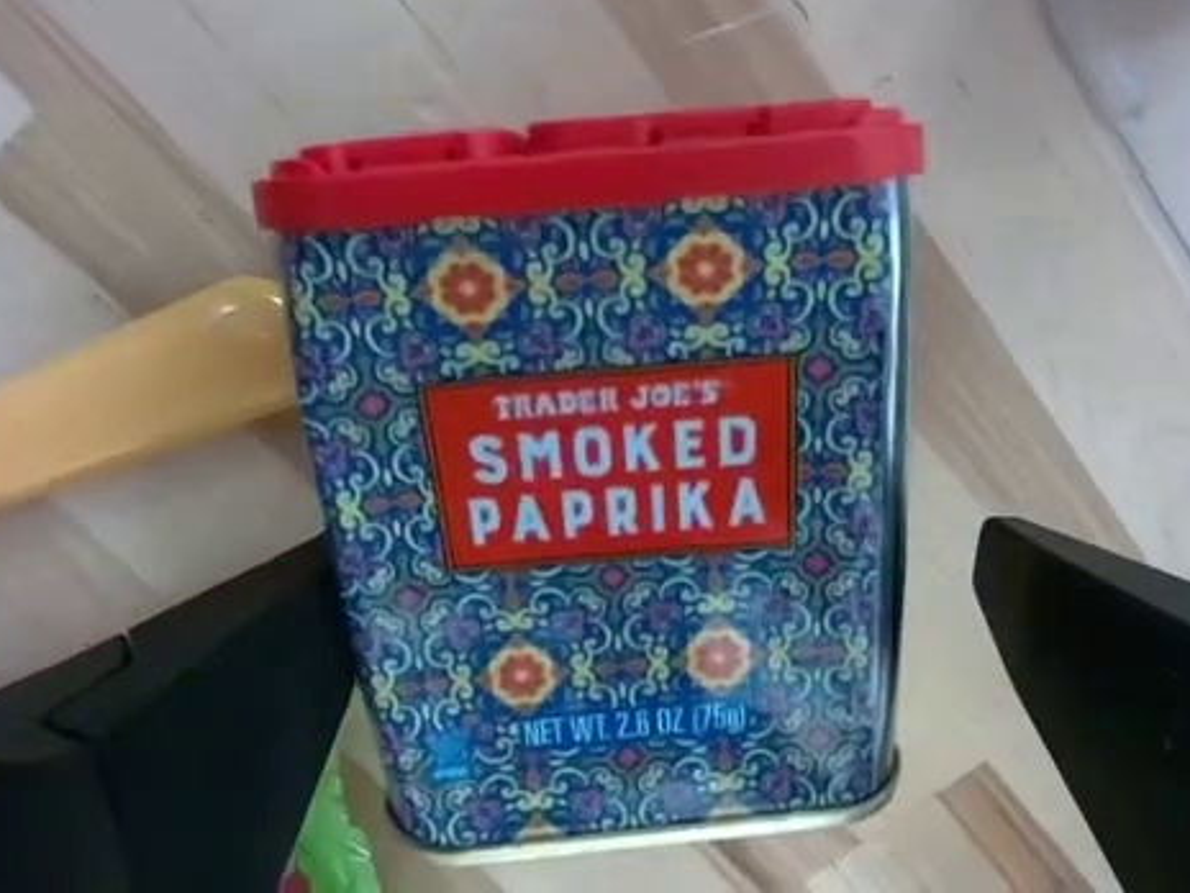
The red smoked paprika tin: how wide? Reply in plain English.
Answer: From the image, the width of the red smoked paprika tin is estimated at 2.3 in.
